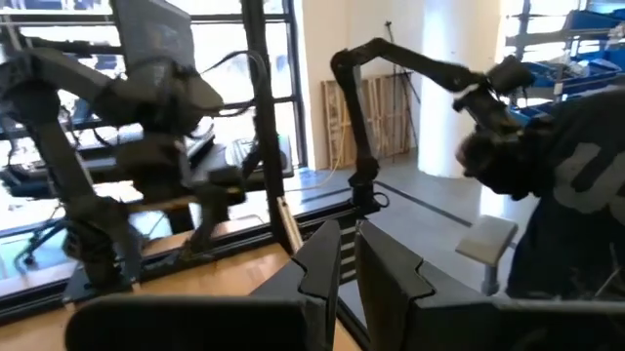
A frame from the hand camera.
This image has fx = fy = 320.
### How far does the camera sit from pixel (110,91)?
A) 41.7 centimetres
B) 23.3 centimetres
A

### does pixel (229,144) sit closer to the lens than pixel (327,194) does
A) No
B) Yes
B

### distance from camera to pixel (411,99)?
A) 214.1 centimetres
B) 389.4 centimetres
B

### Tell me how far into the scene pixel (266,241) sits, measured from the camera.
A) 75.6 centimetres
B) 51.9 centimetres
C) 110.1 centimetres
A

### Depth of pixel (191,85) from the viewer?
A) 39.1 centimetres
B) 77.8 centimetres
C) 154.7 centimetres
A

### Does pixel (23,59) sit beyond the 70 centimetres mark from the camera?
A) Yes
B) No
B

### Estimate the true distance between pixel (266,241) and pixel (411,99).
A) 357.9 centimetres
B) 780.6 centimetres
C) 1702.5 centimetres
D) 164.1 centimetres
A

